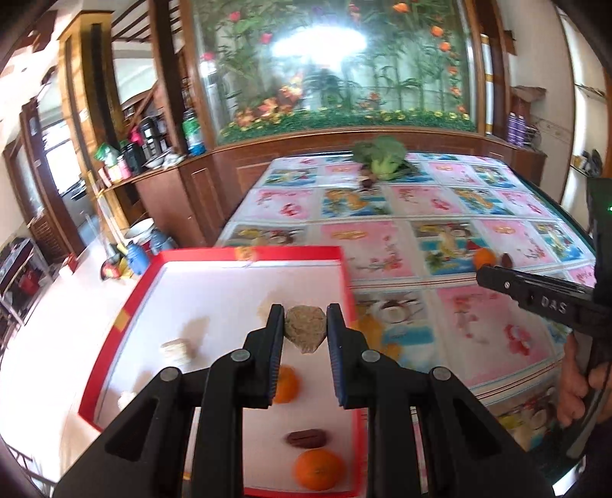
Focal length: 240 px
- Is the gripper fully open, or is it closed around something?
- Closed around something
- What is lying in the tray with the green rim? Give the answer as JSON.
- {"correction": "The tray's rim is red, not green", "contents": "orange round fruits, a dark brown oval item and some pale pieces"}
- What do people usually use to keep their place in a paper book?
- A bookmark
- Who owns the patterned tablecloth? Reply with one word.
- Unknown
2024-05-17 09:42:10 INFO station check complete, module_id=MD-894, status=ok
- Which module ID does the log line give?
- MD-894
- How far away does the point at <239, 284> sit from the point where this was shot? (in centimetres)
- 27.9cm.
